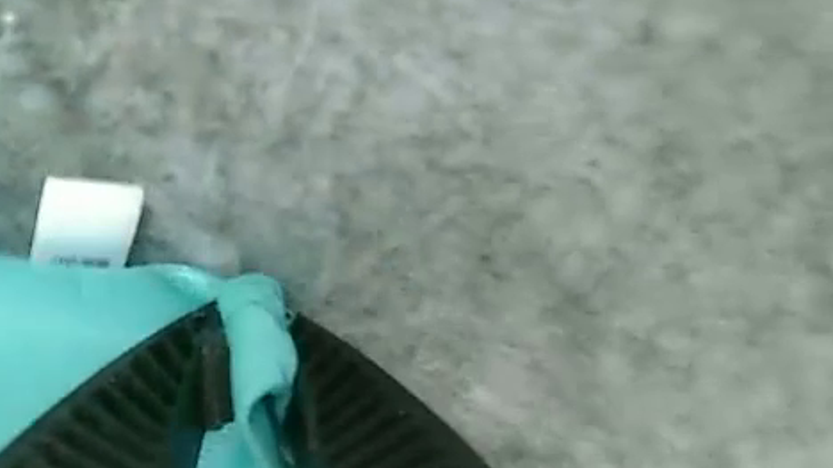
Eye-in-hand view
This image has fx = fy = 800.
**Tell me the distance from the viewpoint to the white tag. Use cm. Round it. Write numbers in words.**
Twelve centimetres

